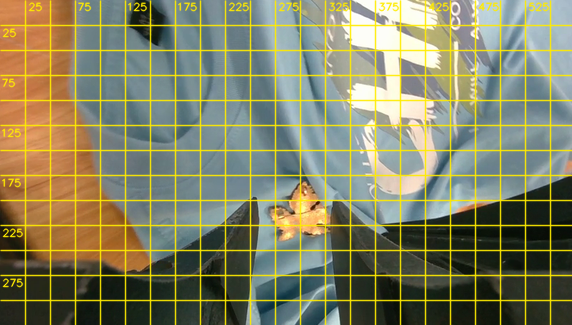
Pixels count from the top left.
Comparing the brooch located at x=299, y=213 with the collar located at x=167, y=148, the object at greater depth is the brooch.
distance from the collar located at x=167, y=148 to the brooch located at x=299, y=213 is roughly 9.6 cm
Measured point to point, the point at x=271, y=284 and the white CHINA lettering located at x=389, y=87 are 17.6 cm apart.
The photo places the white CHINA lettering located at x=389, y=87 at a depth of 24.7 cm.
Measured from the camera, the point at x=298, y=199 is 21.2 cm away.
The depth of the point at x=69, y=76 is 14.9 cm.
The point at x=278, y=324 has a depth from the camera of 21.2 cm.
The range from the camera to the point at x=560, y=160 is 27.0 cm.
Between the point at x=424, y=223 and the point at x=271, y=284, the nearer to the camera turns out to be the point at x=424, y=223.
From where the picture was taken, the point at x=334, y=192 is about 22.1 cm away.
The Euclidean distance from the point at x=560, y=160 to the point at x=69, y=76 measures 37.4 cm.
